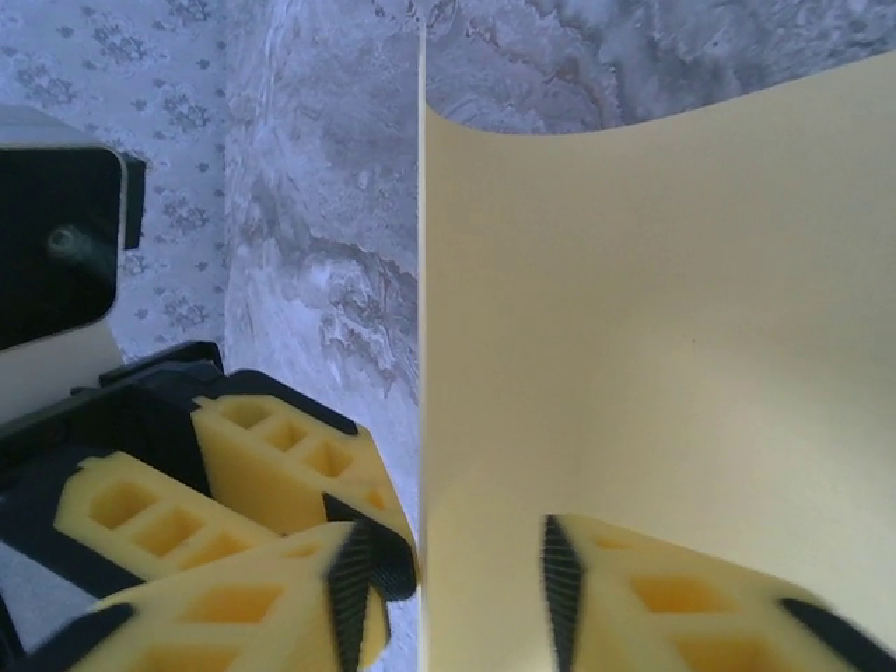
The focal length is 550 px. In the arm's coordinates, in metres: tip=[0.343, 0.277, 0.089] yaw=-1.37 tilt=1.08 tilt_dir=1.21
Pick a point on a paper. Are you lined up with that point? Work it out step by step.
Paper: pixel (658, 315)
Going straight down, the gripper lands at: (709, 485)
Gap right in the picture ≈ -0.011 m
Gap up in the picture ≈ 0.042 m
Picture right, in the arm's axes = (cos(yaw), sin(yaw)) = (cos(-1.37), sin(-1.37)) = (0.199, -0.980)
Picture up, in the arm's axes = (-sin(yaw), cos(yaw)) = (0.980, 0.199)
Move = gap right × picture right + gap up × picture up = -0.011 × (0.199, -0.980) + 0.042 × (0.980, 0.199) = (0.039, 0.019) m
New position = tip + move = (0.343, 0.277) + (0.039, 0.019) = (0.382, 0.296) m
Distance to move = √(0.039² + 0.019²) = 0.043 m
Lined up (within 0.02 m)? 0.043 ≥ 0.02, so no
